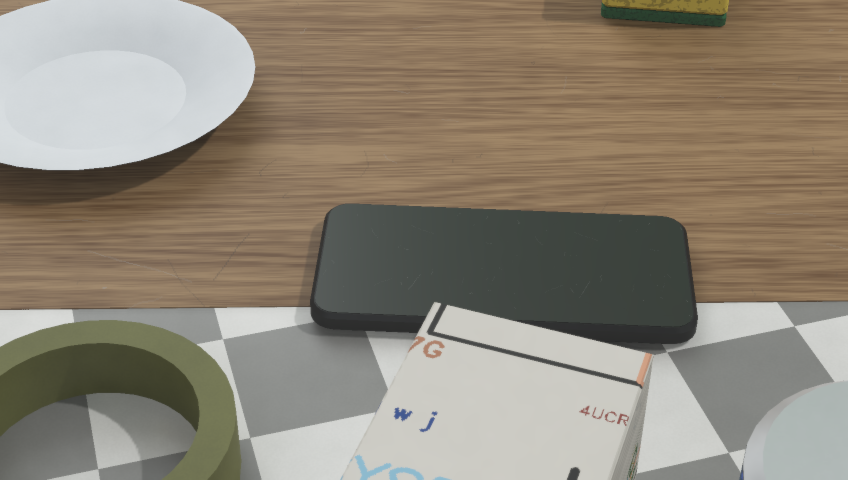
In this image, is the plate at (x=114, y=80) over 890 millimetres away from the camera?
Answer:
No
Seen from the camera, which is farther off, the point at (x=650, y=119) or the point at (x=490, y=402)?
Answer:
The point at (x=650, y=119)
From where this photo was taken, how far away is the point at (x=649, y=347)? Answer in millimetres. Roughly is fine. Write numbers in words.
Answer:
Five hundred forty-two millimetres
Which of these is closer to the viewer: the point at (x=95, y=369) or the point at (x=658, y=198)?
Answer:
The point at (x=95, y=369)
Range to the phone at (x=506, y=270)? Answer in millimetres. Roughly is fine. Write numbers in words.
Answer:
Five hundred sixty-two millimetres
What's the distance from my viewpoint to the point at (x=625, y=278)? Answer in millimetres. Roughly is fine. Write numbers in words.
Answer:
Five hundred fifty-nine millimetres
